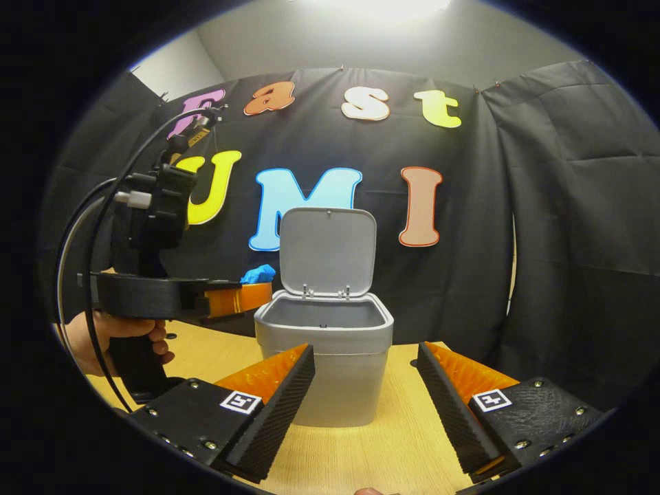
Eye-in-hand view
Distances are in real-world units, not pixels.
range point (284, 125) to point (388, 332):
803 millimetres
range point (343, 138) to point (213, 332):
937 millimetres
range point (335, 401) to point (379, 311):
194 millimetres
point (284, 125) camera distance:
681 millimetres
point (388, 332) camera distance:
262 millimetres
